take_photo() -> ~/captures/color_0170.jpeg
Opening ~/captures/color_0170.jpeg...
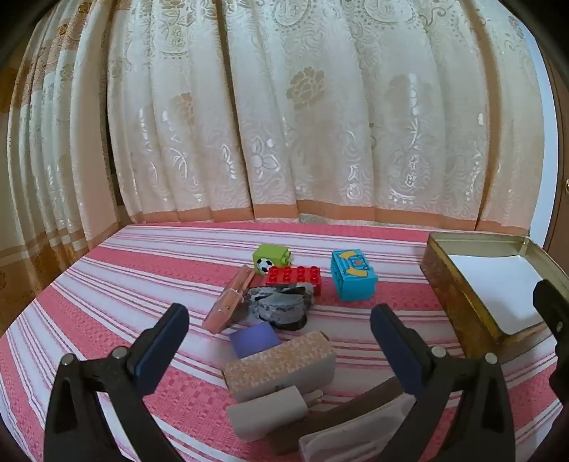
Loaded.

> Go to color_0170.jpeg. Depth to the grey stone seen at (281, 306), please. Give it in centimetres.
Roughly 19 centimeters
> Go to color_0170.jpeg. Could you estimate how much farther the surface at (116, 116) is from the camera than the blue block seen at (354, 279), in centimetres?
Roughly 16 centimeters
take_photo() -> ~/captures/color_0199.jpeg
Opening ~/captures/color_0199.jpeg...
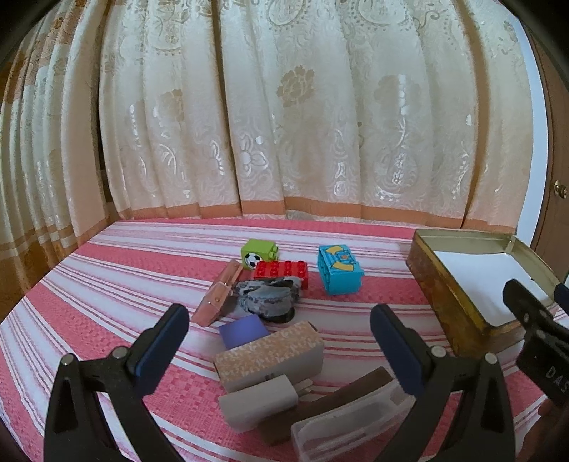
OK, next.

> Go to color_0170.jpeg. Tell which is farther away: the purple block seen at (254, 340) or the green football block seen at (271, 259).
The green football block
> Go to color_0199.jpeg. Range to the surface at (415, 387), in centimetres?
Roughly 5 centimeters
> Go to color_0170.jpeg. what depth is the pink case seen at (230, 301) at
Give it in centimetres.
Roughly 19 centimeters
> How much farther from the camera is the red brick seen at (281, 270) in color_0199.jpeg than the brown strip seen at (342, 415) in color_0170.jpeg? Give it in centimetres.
16 centimeters
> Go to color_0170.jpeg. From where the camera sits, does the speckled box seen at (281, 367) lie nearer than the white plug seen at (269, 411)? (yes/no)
No
